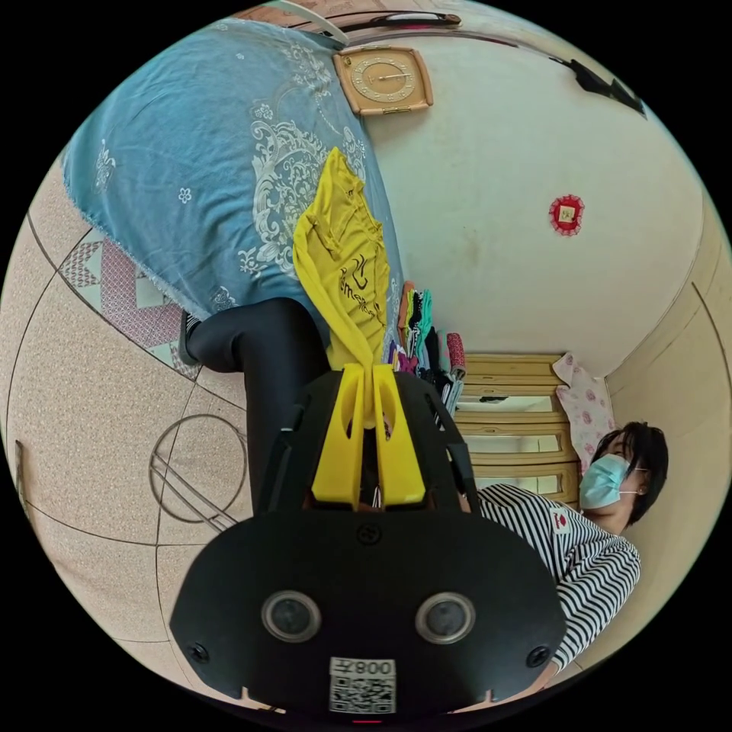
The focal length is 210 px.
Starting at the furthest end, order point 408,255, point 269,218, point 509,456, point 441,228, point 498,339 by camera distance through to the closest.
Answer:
point 498,339 → point 509,456 → point 408,255 → point 441,228 → point 269,218

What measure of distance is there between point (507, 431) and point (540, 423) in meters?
0.412

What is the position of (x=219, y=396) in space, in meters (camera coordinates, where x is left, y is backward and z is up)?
(0.691, -0.843, -0.118)

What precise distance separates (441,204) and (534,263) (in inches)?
34.71

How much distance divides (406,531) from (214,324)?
563mm

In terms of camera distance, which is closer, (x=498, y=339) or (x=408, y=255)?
(x=408, y=255)

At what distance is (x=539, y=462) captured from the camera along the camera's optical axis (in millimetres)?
1670

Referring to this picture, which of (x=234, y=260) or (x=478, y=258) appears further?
(x=478, y=258)

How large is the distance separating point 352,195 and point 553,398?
269.6 centimetres

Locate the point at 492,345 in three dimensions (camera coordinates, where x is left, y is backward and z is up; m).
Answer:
(-1.456, -2.282, 0.294)

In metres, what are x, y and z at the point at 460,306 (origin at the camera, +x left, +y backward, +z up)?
(-0.873, -1.879, 0.607)

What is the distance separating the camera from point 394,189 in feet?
3.491

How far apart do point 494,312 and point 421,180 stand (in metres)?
1.376

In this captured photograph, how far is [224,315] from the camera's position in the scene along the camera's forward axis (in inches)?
17.02

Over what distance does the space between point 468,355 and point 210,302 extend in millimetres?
2569

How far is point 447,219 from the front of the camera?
1182 millimetres

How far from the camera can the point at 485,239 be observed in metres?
1.229

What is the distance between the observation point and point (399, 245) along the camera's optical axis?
144.8cm

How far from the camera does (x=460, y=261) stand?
1.454 m

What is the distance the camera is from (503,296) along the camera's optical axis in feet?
5.346

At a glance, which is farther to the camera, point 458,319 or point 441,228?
point 458,319

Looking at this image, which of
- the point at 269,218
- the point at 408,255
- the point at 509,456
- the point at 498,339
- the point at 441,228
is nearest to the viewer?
the point at 269,218

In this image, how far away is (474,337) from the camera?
2.222 m
